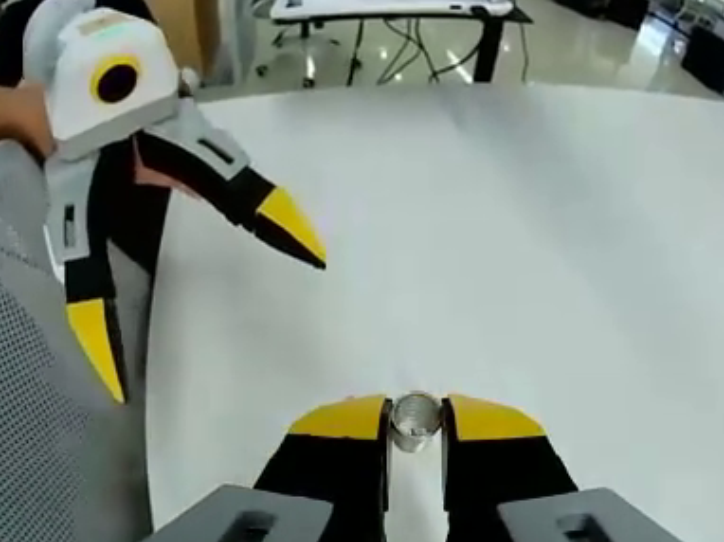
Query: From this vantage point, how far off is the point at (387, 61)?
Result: approx. 219.3 cm
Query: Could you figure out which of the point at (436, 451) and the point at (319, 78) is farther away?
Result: the point at (319, 78)
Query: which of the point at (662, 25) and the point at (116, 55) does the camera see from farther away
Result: the point at (662, 25)
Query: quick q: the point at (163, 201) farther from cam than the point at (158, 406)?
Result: yes
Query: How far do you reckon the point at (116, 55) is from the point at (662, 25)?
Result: approx. 597.6 cm
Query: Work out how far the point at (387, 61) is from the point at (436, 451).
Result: approx. 239.6 cm
